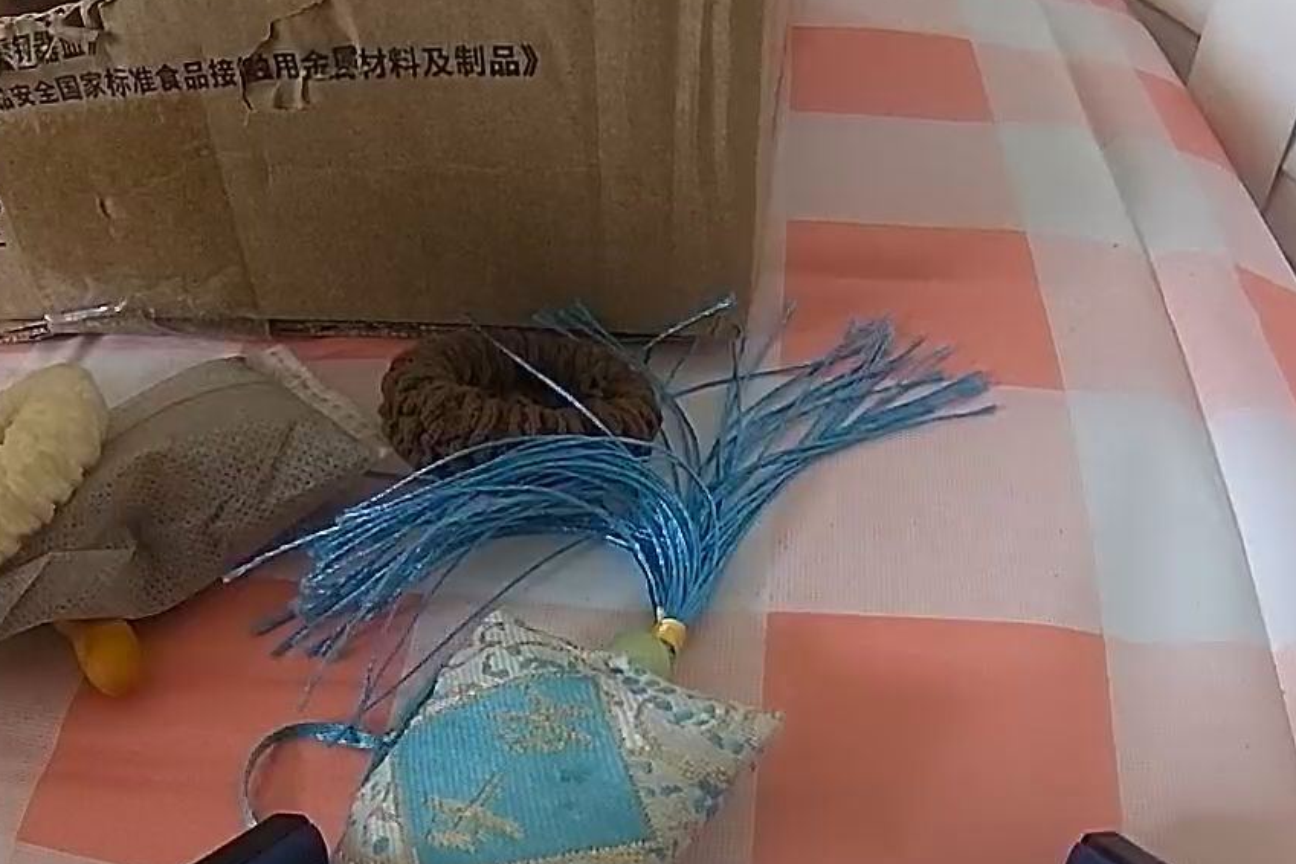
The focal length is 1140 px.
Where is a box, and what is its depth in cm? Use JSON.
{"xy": [278, 136], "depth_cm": 18.4}
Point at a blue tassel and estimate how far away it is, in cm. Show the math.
Position in the image: (646, 487)
Opposite edges: (610, 436), (675, 642)
Apparent span = sqrt((675 - 610)^2 + (642 - 436)^2) = 216 px
Physical span ≈ 3.4 cm
Distance from the camera = focal length * physical span / apparent span = 1140 * 3.4 / 216 = 17.9 cm
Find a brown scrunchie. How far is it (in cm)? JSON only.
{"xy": [518, 405], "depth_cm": 17.8}
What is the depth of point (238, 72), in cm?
17.4
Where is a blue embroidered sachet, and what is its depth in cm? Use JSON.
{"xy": [510, 838], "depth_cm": 12.8}
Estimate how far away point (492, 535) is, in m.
0.189
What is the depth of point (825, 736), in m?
0.166
